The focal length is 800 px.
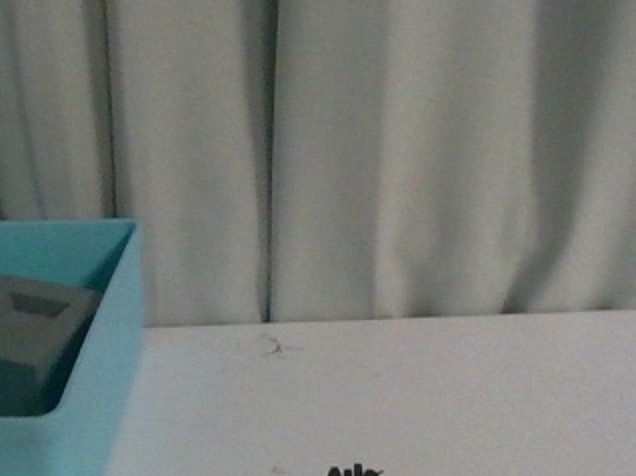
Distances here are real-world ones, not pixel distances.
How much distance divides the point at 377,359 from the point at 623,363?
0.184 metres

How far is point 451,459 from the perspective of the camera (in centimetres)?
50.9

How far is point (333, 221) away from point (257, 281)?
8.4 cm

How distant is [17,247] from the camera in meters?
0.580

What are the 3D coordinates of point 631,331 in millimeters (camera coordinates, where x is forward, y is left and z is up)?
(652, -249, -76)

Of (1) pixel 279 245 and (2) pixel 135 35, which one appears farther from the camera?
(1) pixel 279 245

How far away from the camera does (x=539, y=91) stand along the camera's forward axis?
59.3 centimetres

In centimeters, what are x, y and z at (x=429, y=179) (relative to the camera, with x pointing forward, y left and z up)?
(61.3, -8.2, 4.3)

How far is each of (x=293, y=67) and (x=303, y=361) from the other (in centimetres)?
21.7

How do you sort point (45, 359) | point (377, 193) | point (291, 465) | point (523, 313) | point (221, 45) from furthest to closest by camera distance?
point (523, 313), point (377, 193), point (221, 45), point (291, 465), point (45, 359)

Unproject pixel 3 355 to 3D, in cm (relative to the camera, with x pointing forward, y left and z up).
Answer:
(45.2, 18.5, -6.9)

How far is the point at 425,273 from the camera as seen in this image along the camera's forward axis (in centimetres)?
65.7

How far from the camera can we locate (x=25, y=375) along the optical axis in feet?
1.471

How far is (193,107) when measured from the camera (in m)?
0.557

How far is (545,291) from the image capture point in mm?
668

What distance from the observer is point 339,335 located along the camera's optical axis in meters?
0.638

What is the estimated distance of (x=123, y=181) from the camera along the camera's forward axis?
1.874ft

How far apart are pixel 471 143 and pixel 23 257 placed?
1.121ft

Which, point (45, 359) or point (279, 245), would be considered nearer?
point (45, 359)

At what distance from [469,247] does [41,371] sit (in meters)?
0.346

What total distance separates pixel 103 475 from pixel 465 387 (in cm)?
26.3

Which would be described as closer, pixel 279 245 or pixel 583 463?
pixel 583 463

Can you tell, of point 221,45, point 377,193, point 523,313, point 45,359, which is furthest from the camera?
point 523,313
